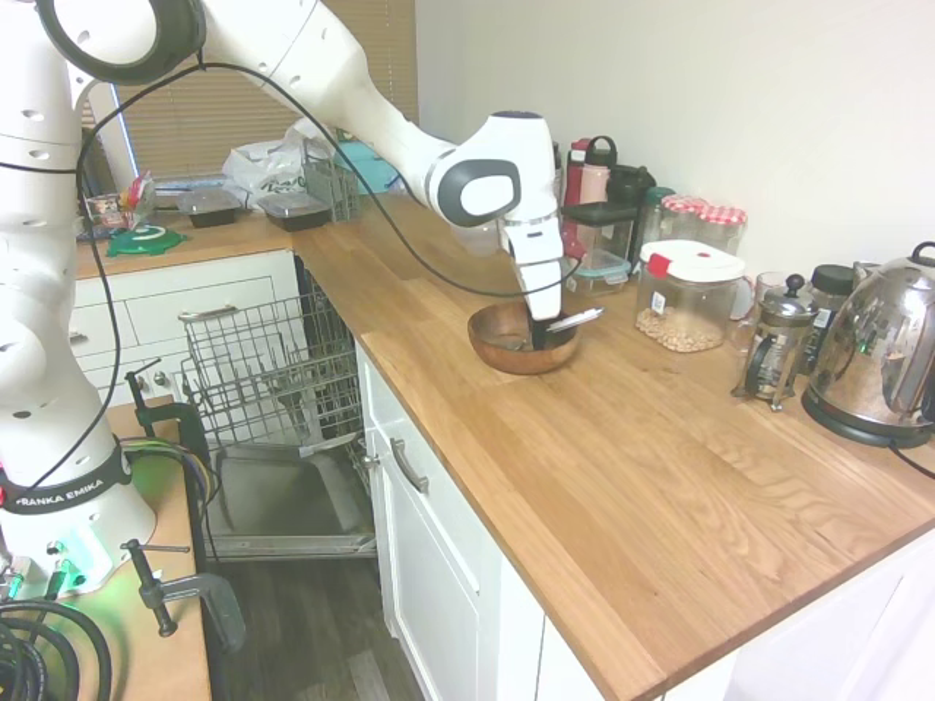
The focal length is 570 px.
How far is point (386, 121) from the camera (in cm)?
73.6
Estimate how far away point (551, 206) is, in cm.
76.2
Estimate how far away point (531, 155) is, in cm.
71.6
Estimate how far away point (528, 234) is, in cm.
75.7
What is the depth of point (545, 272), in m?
0.743
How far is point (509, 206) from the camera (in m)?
0.721
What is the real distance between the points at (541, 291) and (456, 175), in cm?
18.4
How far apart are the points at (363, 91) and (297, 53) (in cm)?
9.2
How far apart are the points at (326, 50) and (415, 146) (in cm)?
21.5
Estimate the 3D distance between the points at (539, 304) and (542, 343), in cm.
13.9
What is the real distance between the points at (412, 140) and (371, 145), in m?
0.057
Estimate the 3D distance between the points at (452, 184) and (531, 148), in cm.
11.4
